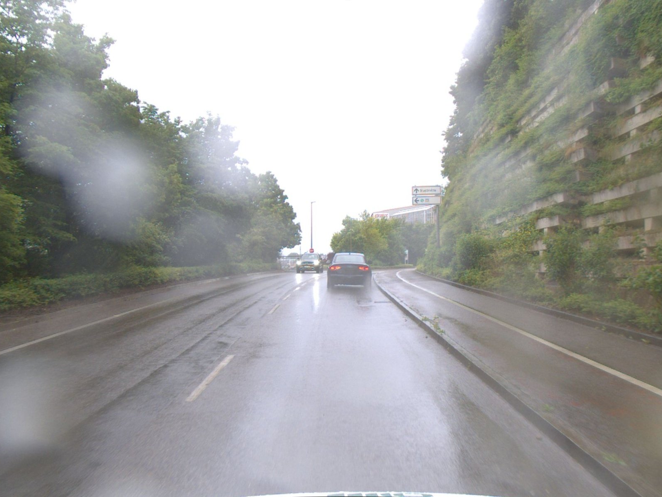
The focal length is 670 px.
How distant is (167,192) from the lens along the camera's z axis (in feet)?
67.9

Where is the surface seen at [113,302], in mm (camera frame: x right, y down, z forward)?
(-5670, 1335, 17534)

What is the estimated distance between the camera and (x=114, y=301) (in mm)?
17507

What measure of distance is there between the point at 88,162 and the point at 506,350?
14932 millimetres

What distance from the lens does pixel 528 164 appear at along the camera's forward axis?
23.3 m

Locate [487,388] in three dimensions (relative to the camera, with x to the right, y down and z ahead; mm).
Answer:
(1752, 1497, 7454)

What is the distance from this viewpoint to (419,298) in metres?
18.8

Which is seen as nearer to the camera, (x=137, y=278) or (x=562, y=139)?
(x=562, y=139)

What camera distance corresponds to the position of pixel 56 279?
1611cm

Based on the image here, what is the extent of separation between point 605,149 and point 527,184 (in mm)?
3312

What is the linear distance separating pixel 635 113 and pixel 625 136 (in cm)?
64

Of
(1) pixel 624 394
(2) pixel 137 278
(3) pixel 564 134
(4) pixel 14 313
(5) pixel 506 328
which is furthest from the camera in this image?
(2) pixel 137 278

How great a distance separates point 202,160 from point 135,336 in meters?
25.5

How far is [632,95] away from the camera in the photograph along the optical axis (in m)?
16.6

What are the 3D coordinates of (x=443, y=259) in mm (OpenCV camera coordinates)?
(5490, 514, 32497)

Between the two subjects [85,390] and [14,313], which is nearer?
[85,390]

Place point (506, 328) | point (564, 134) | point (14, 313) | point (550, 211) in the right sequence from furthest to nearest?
point (564, 134), point (550, 211), point (14, 313), point (506, 328)

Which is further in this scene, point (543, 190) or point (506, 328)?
point (543, 190)

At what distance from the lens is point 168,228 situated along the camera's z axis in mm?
31493

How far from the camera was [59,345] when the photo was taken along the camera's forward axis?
10376mm

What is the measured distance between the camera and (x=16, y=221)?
553 inches

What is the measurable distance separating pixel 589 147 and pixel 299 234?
159ft

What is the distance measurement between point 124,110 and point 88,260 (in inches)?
192
